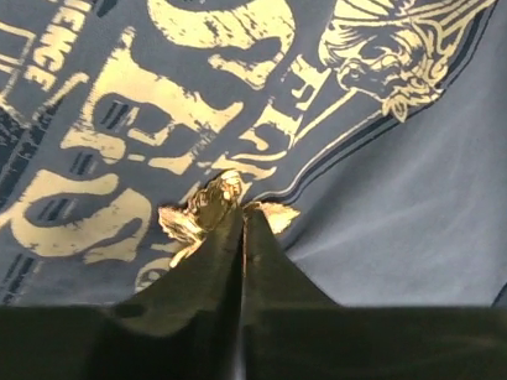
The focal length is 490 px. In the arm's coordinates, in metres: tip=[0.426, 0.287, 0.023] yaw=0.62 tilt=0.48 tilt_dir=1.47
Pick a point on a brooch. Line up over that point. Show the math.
Brooch: pixel (202, 214)
Where the gripper would land: (243, 216)
Gap right in the picture ≈ -0.012 m
Gap up in the picture ≈ 0.005 m
Picture right, in the arm's axes = (cos(yaw), sin(yaw)) = (cos(0.62), sin(0.62)) = (0.814, 0.581)
Picture up, in the arm's axes = (-sin(yaw), cos(yaw)) = (-0.581, 0.814)
Move = gap right · picture right + gap up · picture up = -0.012 · (0.814, 0.581) + 0.005 · (-0.581, 0.814) = (-0.013, -0.003) m
Goal = tip + move = (0.426, 0.287) + (-0.013, -0.003) = (0.413, 0.284) m
Distance to move = √((-0.013)² + (-0.003)²) = 0.013 m
Lined up to begin with (within 0.02 m)? 0.013 < 0.02, so yes
